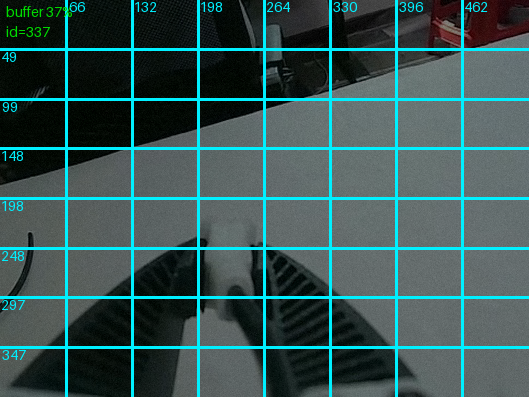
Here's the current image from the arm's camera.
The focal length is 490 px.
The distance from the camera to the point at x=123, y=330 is 10 cm.
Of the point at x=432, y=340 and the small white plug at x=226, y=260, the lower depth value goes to the small white plug at x=226, y=260.
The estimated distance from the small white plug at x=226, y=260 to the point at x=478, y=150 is 28 cm.
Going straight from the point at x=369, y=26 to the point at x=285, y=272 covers 233 cm.
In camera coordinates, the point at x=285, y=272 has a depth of 12 cm.
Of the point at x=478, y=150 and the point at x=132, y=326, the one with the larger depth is the point at x=478, y=150.
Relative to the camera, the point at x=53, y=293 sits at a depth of 34 cm.
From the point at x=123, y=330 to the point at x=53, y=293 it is 28 cm.
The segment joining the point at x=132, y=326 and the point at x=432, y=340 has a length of 20 cm.
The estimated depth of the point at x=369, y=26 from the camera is 225 cm.
